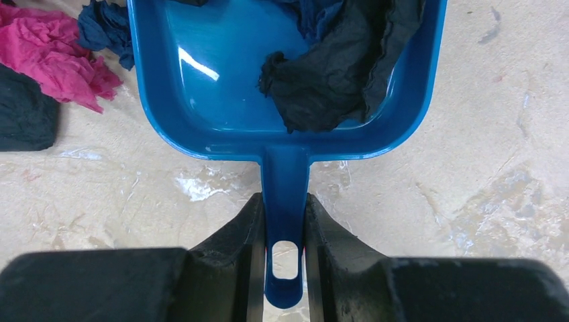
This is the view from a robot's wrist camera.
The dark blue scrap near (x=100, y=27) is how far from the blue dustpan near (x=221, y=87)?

6.3 cm

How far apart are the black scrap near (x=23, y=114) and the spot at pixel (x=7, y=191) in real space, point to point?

6.0 cm

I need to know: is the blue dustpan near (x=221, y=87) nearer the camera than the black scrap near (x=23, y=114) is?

yes

